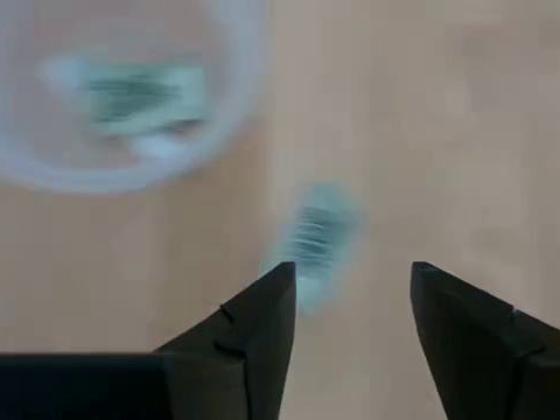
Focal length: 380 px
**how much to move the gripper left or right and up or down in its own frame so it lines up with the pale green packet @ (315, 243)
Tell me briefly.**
You'd move 1.1 cm to the left and 2.0 cm down.

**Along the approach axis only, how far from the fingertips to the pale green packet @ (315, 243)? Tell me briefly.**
Approx. 6.5 cm.

